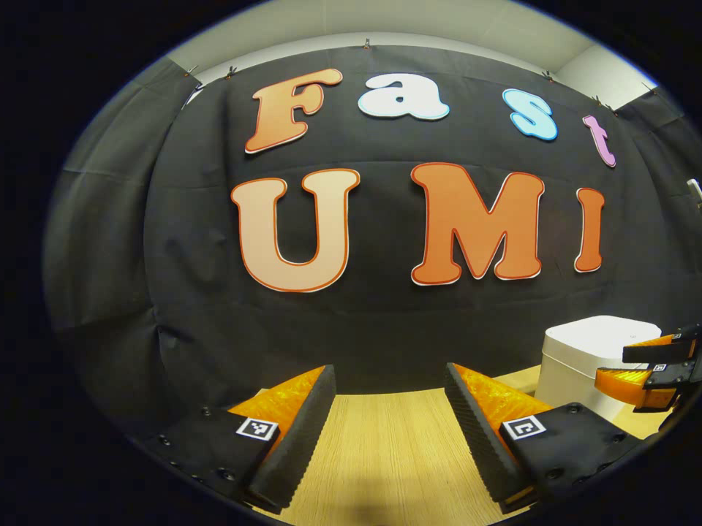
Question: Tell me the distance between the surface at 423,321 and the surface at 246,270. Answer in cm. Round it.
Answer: 46 cm

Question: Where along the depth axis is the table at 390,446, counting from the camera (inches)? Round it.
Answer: 13 in

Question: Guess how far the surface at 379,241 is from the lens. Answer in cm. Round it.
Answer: 52 cm

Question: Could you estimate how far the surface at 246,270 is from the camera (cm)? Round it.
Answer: 56 cm

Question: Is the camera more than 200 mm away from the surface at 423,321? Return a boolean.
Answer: true

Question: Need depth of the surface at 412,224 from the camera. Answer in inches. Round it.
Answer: 20 in

